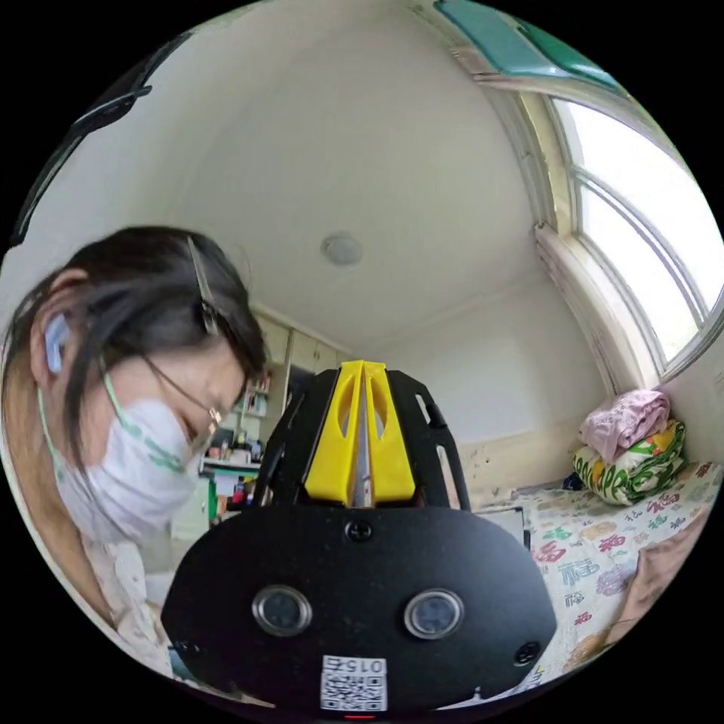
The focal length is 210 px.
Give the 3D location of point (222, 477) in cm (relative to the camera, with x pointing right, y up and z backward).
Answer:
(-221.1, -172.8, -269.0)

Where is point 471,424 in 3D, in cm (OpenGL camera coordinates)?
(177.0, -86.7, -302.2)

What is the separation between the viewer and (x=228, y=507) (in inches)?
103.12

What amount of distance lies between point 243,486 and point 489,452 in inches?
157.22

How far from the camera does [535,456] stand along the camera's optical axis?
217.8 centimetres

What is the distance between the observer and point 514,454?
2.410 meters

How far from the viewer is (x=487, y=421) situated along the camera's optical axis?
112.57 inches

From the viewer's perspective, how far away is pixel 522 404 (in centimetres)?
255.8

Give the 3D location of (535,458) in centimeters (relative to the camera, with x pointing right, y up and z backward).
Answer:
(242.7, -122.4, -216.4)

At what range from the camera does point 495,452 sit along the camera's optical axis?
2626 mm

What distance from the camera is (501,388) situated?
2861mm

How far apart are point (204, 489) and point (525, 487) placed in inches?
176.03

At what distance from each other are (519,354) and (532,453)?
1.517m

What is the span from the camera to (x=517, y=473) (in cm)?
226.7

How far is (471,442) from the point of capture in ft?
9.607
